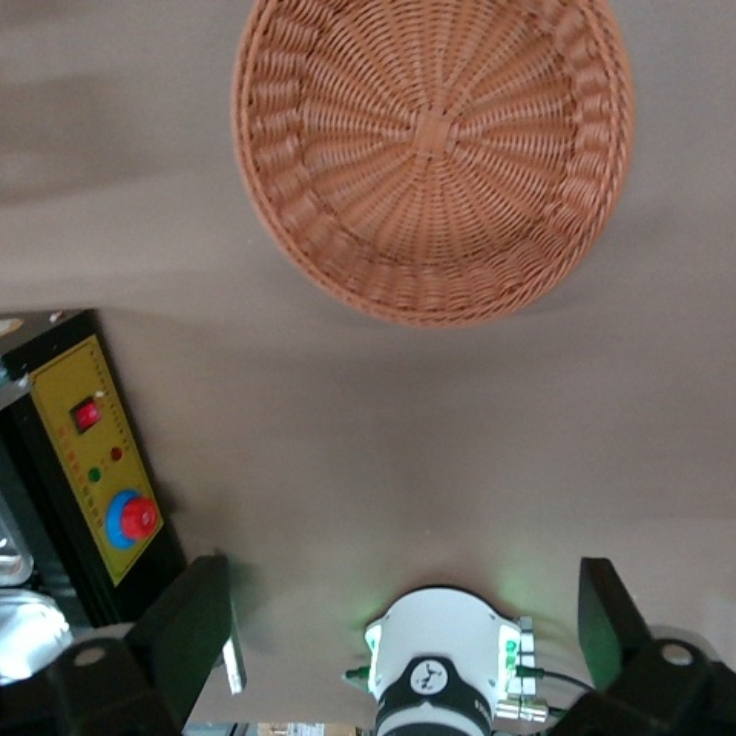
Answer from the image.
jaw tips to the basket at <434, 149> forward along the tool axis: 34 centimetres
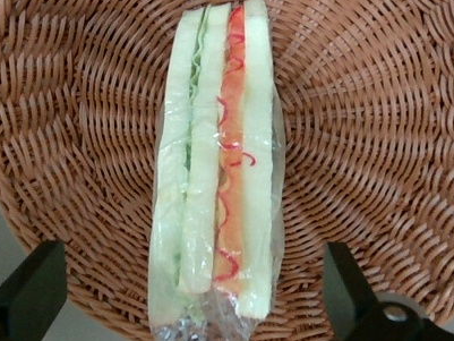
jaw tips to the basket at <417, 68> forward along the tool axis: 9 centimetres
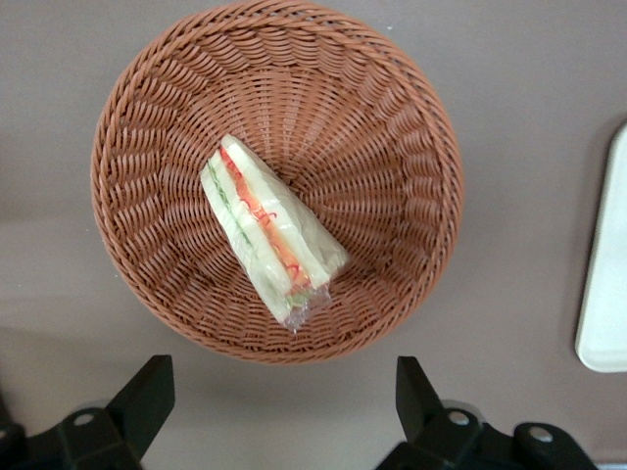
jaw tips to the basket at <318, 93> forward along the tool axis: 17 centimetres
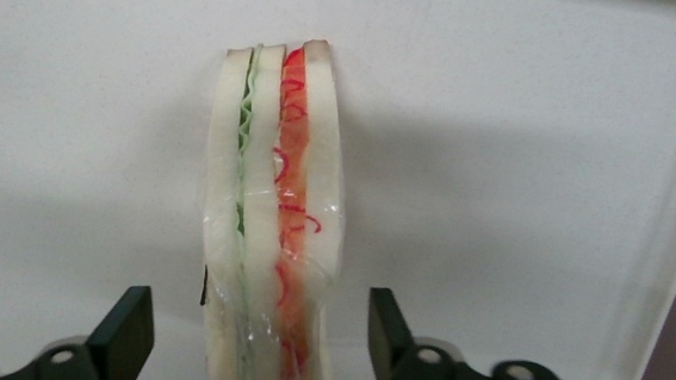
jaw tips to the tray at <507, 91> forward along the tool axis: 6 centimetres
